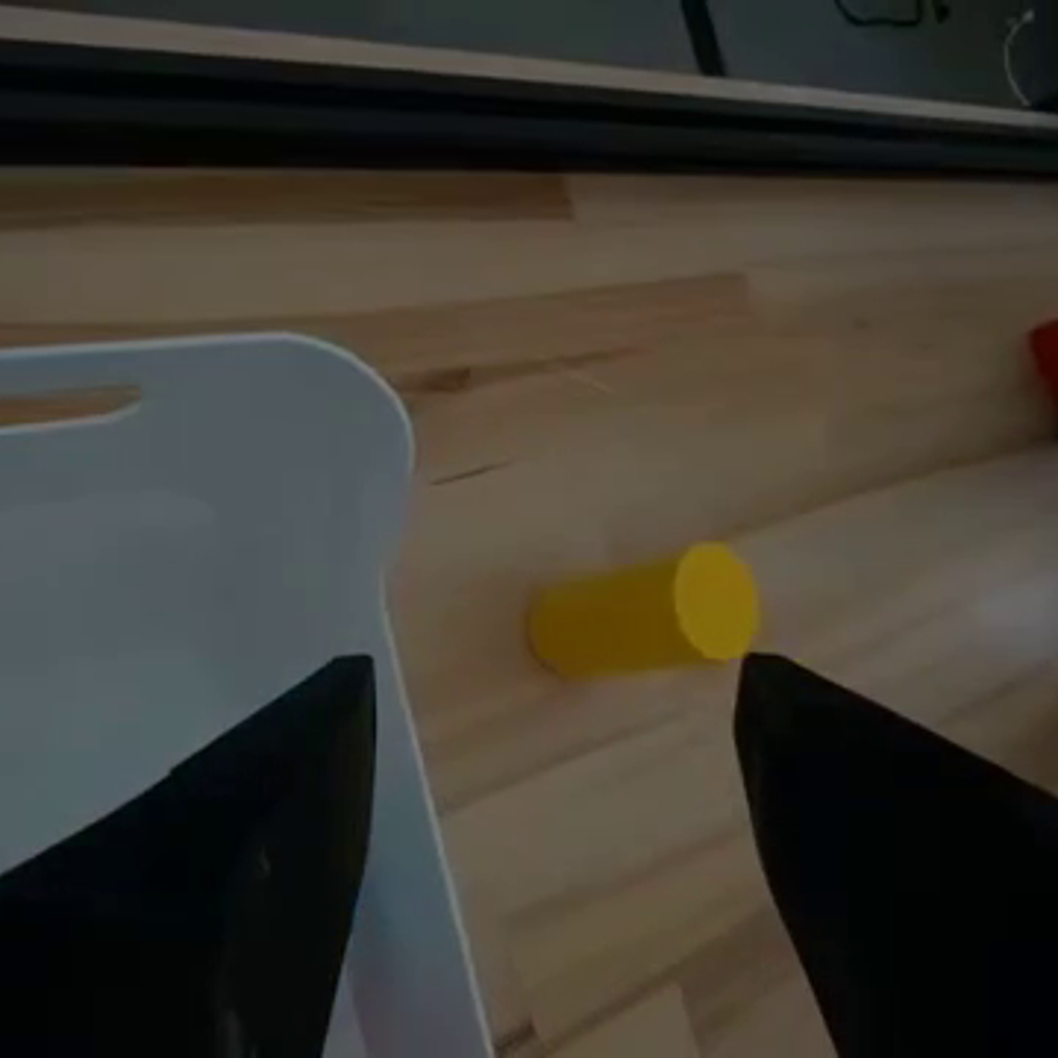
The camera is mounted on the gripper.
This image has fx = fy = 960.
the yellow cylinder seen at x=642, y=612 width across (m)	0.028
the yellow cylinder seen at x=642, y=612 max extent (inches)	2.6
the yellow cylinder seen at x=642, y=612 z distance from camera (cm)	23.8
